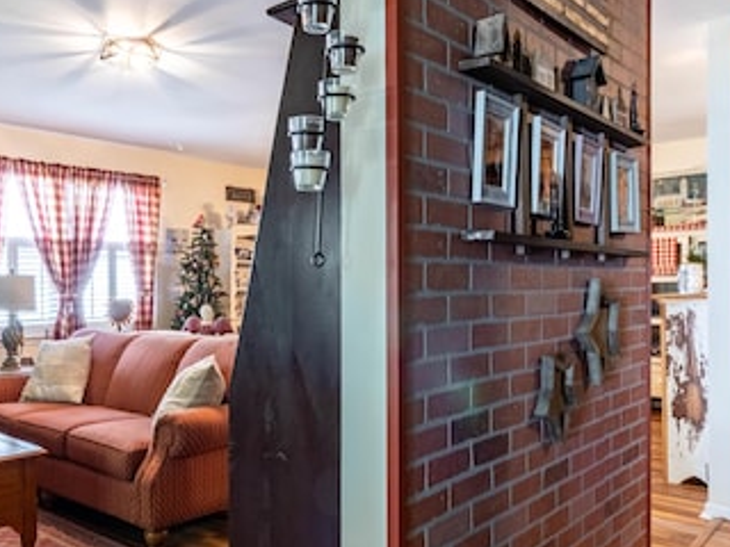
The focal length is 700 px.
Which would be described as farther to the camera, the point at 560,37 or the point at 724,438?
the point at 724,438

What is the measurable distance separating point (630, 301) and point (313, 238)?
148 cm

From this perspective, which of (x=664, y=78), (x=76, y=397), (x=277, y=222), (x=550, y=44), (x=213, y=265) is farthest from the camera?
(x=213, y=265)

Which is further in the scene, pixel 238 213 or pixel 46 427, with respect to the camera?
pixel 238 213

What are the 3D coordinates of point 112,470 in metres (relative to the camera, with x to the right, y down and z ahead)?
(-1.16, 0.91, 3.01)

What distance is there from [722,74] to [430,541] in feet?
10.4

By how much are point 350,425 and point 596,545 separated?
127 cm

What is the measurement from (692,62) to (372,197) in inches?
145

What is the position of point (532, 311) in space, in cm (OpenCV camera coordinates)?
(43, 11, 198)

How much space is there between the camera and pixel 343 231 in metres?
1.49

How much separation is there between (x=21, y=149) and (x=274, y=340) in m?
4.38

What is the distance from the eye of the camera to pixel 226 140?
5869 mm

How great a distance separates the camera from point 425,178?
1511 millimetres

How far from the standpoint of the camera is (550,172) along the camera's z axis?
6.57 ft

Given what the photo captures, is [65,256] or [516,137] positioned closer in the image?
[516,137]

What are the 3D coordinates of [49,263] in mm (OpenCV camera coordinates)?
(-2532, -89, 5251)

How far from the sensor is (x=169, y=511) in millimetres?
2953

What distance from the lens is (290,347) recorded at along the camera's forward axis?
1653mm

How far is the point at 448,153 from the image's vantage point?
1605 millimetres

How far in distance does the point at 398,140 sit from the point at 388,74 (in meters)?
0.13

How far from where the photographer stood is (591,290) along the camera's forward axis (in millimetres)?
2273

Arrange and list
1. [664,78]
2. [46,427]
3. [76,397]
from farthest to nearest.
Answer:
[664,78]
[76,397]
[46,427]

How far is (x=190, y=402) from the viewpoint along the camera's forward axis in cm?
318
